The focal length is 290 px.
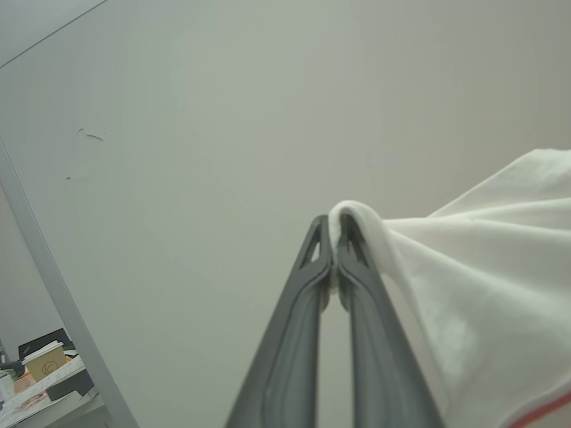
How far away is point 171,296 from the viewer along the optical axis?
28.2 cm

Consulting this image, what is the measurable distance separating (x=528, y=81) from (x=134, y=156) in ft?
1.48

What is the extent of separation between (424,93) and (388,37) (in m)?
0.07

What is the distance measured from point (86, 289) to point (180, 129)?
0.17 m

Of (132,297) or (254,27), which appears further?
(254,27)

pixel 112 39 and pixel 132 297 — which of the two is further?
pixel 112 39

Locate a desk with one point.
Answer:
[30,387]

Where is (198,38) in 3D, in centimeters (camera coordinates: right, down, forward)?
(-9.2, -18.7, 31.0)

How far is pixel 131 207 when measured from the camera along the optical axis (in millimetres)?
270

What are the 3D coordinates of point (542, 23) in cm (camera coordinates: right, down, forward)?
(29.7, -22.2, 28.4)

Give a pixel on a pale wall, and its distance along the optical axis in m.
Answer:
(238,119), 0.316 m

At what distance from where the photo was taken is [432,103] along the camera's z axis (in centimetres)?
30.4

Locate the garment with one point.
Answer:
(536, 250)

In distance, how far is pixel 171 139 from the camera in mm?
322

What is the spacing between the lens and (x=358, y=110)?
1.015 feet

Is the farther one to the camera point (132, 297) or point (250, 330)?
point (250, 330)

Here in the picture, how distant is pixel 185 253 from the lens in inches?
11.24

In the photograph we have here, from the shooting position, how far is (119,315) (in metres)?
0.28

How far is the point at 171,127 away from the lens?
32.1 centimetres

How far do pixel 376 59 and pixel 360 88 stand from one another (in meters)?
0.04

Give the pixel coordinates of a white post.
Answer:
(30, 238)
